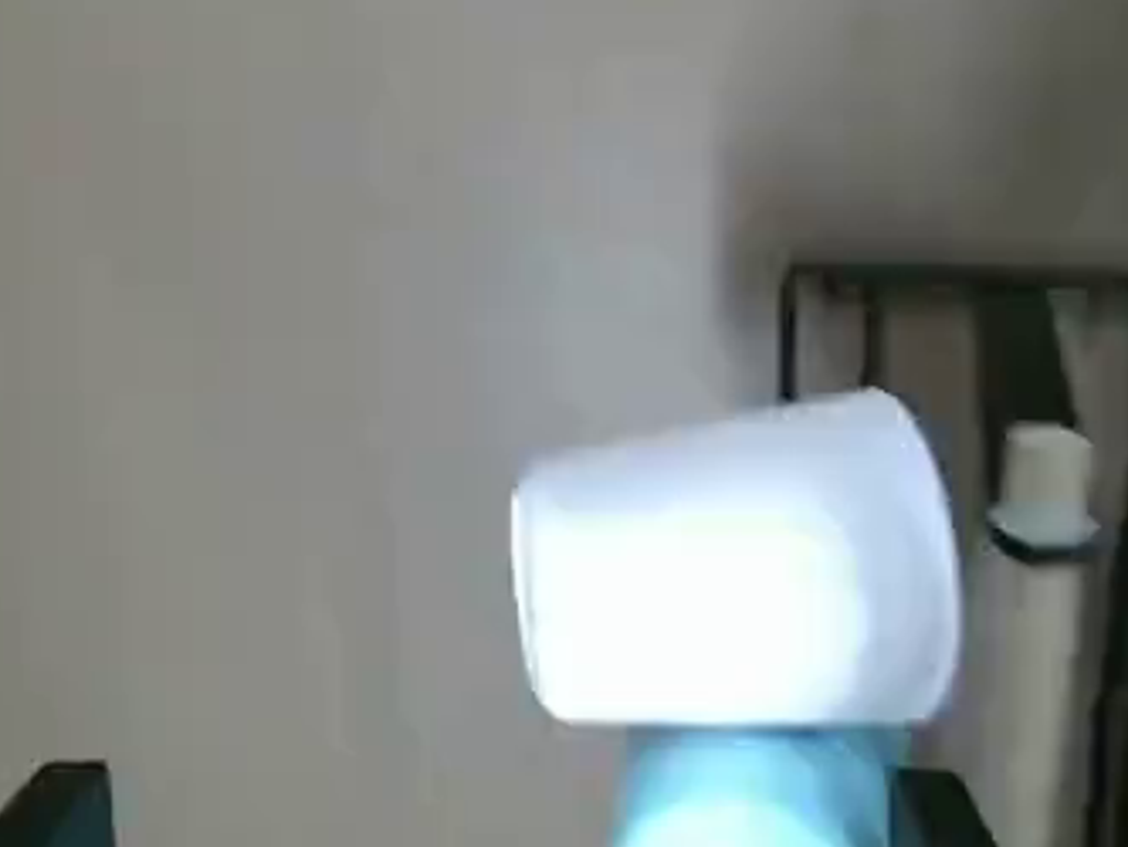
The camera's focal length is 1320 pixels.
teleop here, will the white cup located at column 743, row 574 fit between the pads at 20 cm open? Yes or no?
Yes
